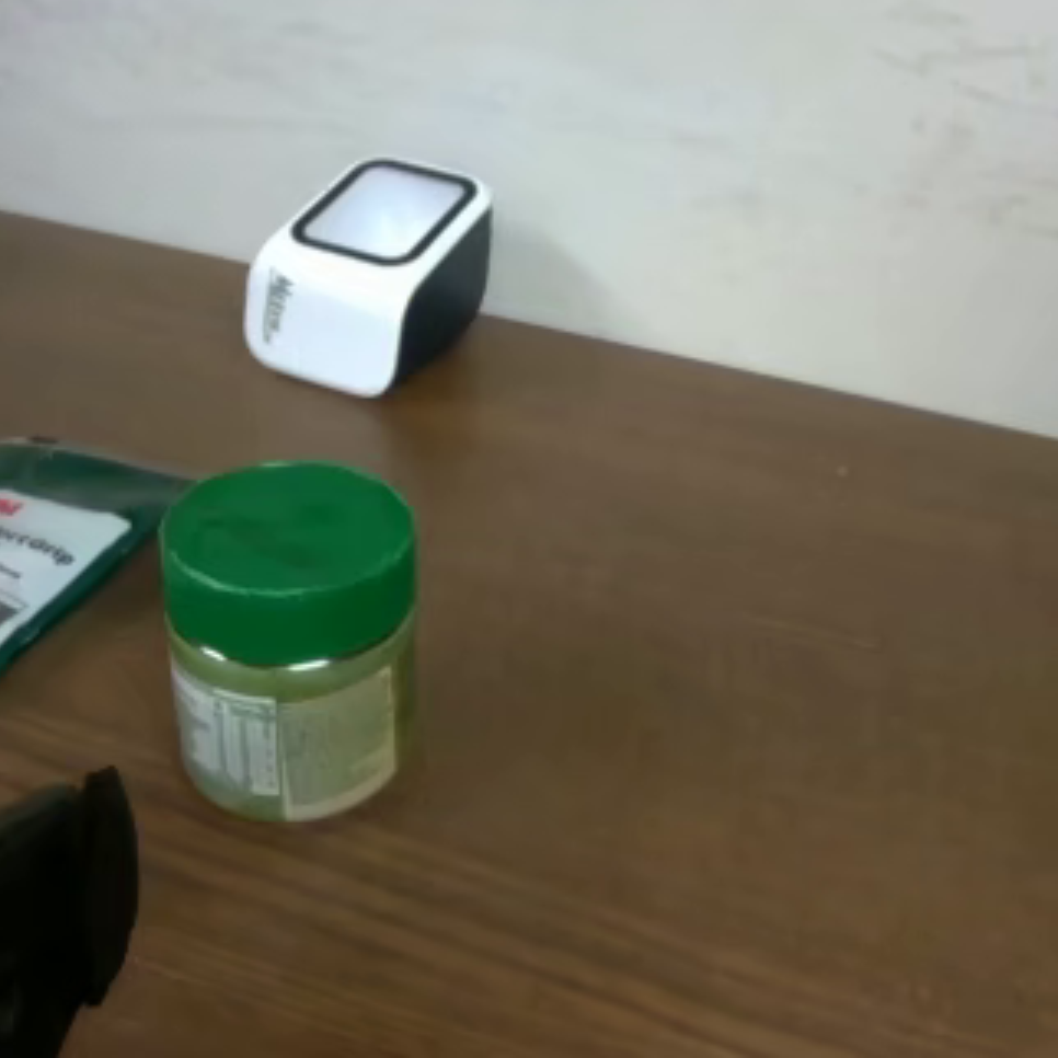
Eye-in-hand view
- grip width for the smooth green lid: 6.1 centimetres
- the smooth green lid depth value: 27.9 centimetres
